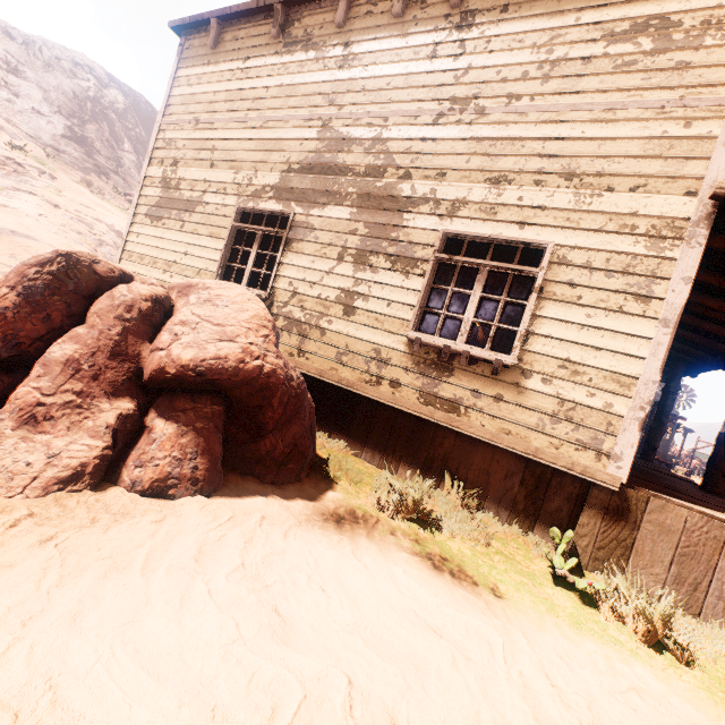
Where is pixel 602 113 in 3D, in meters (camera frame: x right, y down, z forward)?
(2.78, -2.88, 4.20)

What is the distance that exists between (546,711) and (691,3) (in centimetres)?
661

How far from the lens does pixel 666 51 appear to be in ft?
13.1

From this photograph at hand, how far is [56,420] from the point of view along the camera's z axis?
2.64 meters

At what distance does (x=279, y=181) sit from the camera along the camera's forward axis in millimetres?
6324

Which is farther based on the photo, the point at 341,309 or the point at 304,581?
the point at 341,309

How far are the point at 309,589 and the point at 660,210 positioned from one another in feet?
16.0

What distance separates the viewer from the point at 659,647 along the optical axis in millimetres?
2779

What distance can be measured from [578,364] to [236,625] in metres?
3.98

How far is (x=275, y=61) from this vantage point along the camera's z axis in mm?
6715

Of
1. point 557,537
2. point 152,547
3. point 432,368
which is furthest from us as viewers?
point 432,368

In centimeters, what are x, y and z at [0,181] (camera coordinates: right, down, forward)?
(-1780, -889, 1783)

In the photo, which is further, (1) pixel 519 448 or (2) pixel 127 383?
(1) pixel 519 448

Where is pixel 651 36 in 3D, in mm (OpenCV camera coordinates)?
(3259, -3667, 4082)

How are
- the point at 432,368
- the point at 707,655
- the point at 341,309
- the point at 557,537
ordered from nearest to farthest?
the point at 707,655
the point at 557,537
the point at 432,368
the point at 341,309

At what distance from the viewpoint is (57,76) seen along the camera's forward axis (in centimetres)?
3475

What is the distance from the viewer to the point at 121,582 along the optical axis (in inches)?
71.9

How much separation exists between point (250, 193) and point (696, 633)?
8040mm

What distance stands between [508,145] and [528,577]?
16.1ft

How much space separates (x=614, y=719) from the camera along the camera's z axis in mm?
1933

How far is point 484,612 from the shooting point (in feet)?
8.35

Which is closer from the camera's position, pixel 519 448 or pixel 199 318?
pixel 199 318

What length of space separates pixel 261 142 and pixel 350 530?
6.78 meters
